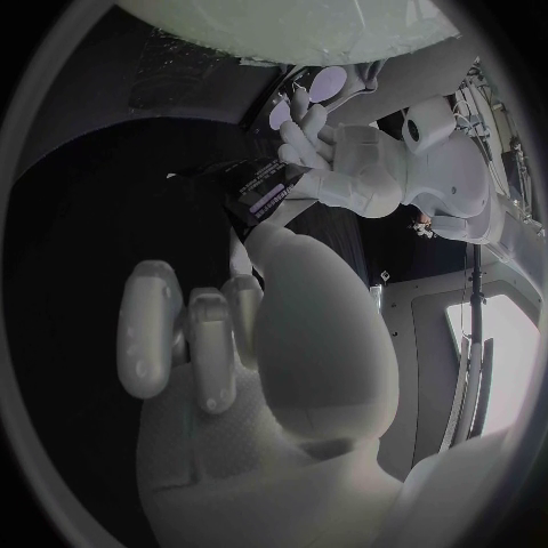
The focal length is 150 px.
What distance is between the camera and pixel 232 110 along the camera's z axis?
19.9 centimetres

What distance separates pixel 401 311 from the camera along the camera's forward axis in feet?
5.41

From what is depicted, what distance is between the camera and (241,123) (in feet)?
0.77

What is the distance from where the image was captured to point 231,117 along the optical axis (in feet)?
0.70
